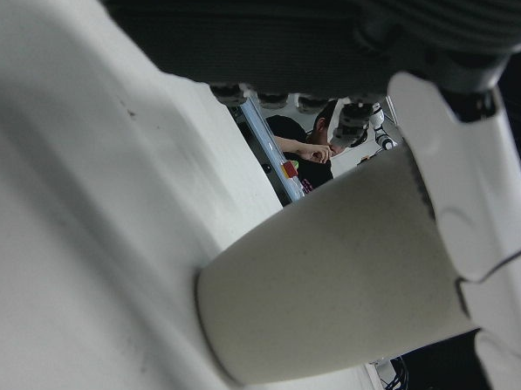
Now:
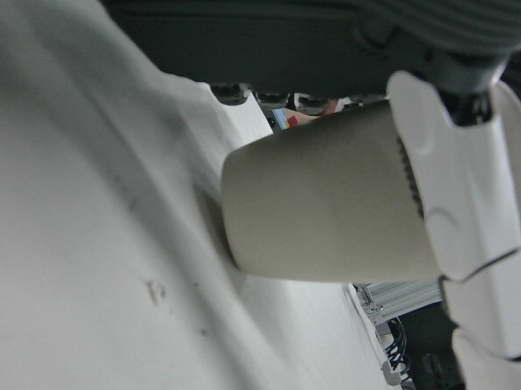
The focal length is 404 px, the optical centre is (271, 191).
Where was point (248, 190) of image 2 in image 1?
[250, 318]
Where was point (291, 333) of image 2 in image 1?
out of view
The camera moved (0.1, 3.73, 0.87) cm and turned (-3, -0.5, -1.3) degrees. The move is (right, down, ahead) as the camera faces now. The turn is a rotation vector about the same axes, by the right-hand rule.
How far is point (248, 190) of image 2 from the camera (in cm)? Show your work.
In image 1: (250, 318)
Lens distortion: small
With the camera's turn undone = (250, 318) rotated by (3, 0.5, 1.3) degrees = (251, 295)
Shift in y = 295 − 190 = 105 px
Pixels from centre = 295 − 191 = 104 px
Depth = (focal length × move down − pixels from centre × move ahead) ÷ shift = (404 × 3.73 − 104 × 0.87) ÷ 105 = (1506.92 − 90.48) ÷ 105 = 1416.44 ÷ 105 = 13.5 cm
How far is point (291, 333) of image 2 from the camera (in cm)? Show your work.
In image 1: out of view, so can't triangulate
Estimated depth ≈ 20.4 cm
